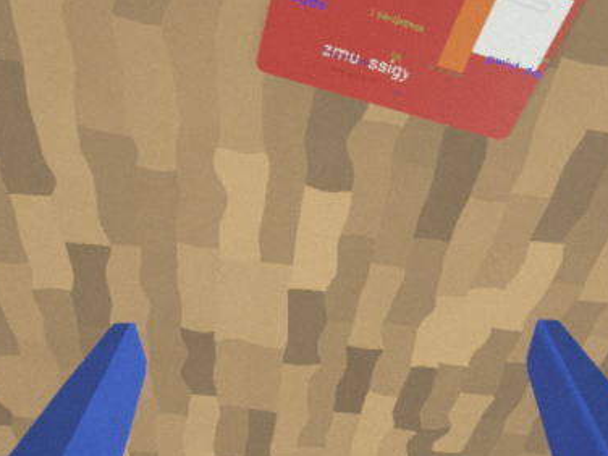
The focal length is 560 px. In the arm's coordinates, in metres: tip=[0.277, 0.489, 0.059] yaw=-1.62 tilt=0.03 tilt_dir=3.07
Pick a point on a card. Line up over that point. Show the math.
Card: at (411, 13)
Going straight down, the gripper lands at: (335, 111)
Offset right in the image ≈ 0.021 m
Offset up in the image ≈ 0.031 m
Image right, in the arm's axes = (cos(yaw), sin(yaw)) = (cos(-1.62), sin(-1.62)) = (-0.049, -0.999)
Image up, in the arm's axes = (-sin(yaw), cos(yaw)) = (0.999, -0.049)
Move = offset right × image right + offset up × image up = 0.021 × (-0.049, -0.999) + 0.031 × (0.999, -0.049) = (0.030, -0.022) m
Target = tip + move = (0.277, 0.489) + (0.030, -0.022) = (0.307, 0.467) m
Distance to move = √(0.030² + (-0.022)²) = 0.037 m
Lined up before the move (within 0.02 m)? 0.037 ≥ 0.02, so no
